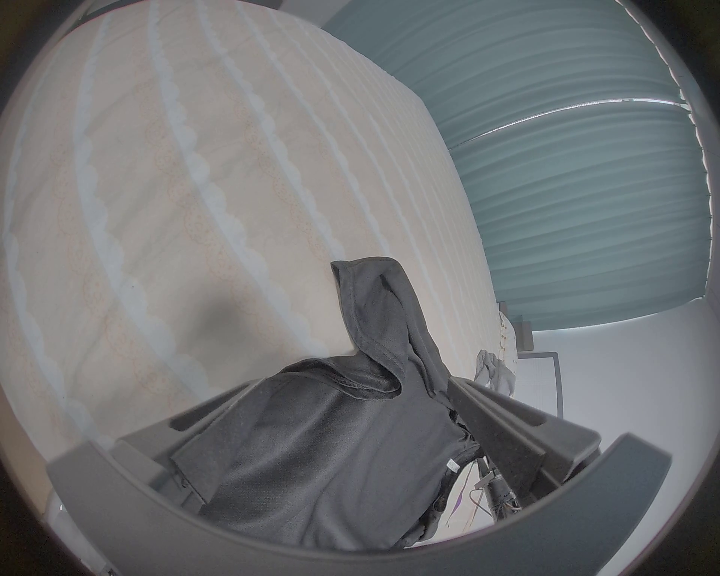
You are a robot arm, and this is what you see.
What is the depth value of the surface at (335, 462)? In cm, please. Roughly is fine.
~12 cm

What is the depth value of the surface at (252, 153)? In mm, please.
~128 mm

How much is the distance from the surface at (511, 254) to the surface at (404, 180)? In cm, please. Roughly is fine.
~144 cm

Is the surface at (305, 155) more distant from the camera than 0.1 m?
yep

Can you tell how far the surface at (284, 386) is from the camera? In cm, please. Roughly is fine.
~12 cm

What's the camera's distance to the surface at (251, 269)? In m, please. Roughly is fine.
~0.12 m

